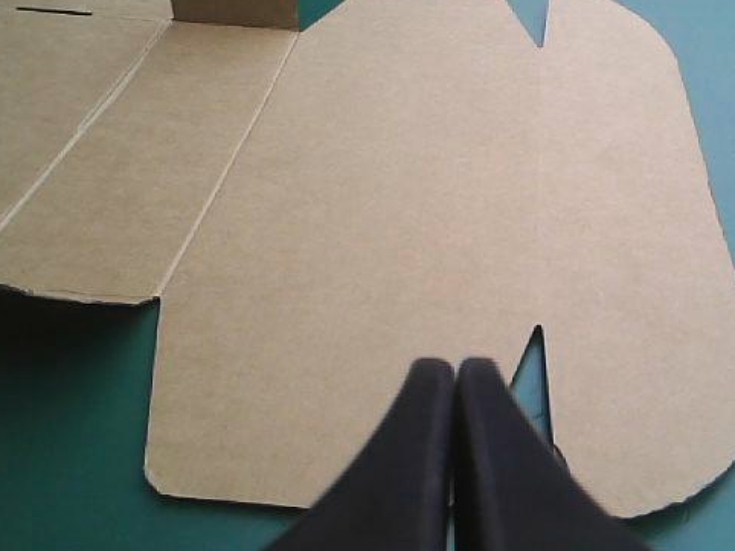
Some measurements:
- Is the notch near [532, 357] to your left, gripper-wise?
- no
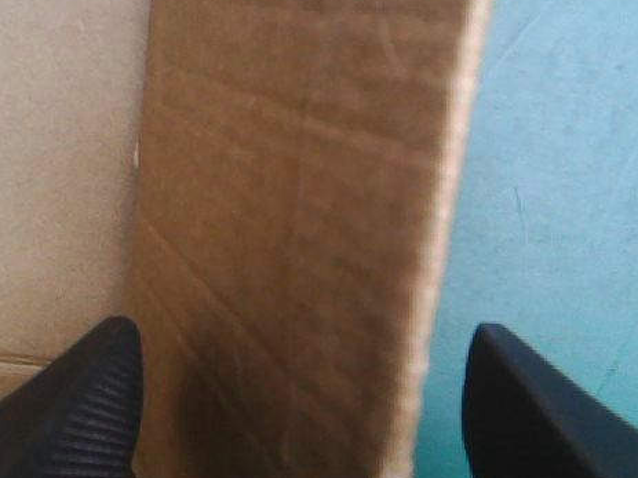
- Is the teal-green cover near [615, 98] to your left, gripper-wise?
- no
